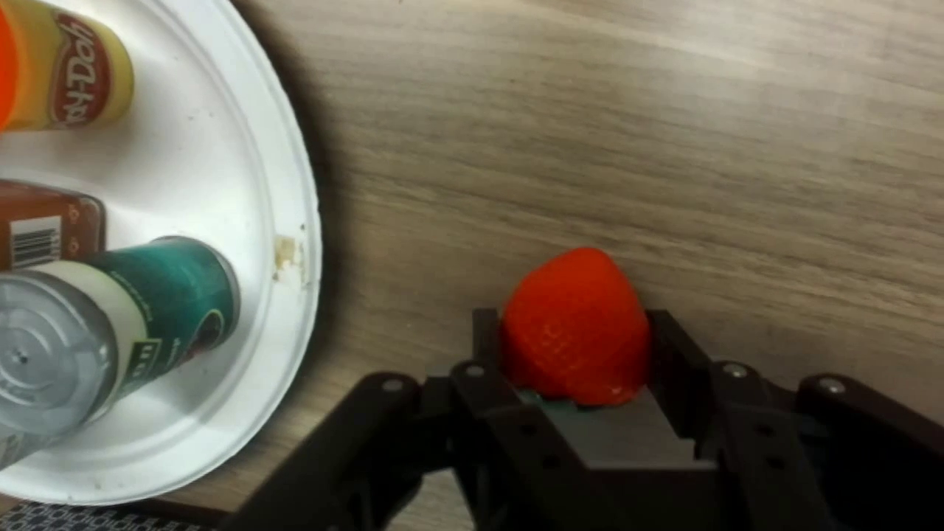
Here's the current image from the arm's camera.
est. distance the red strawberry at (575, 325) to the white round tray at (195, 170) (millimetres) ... 144
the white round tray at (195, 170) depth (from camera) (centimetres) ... 19
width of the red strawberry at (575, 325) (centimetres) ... 4
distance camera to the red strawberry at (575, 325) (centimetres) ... 15
